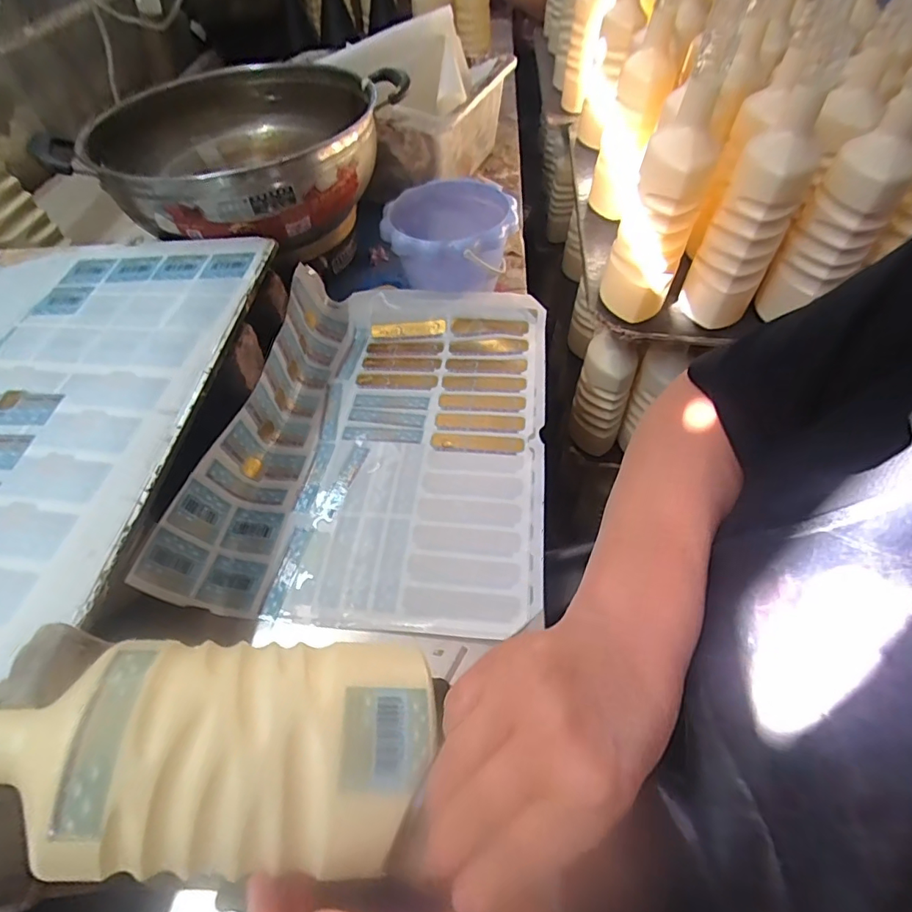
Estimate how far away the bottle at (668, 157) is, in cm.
52.5
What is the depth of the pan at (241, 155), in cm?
61.6
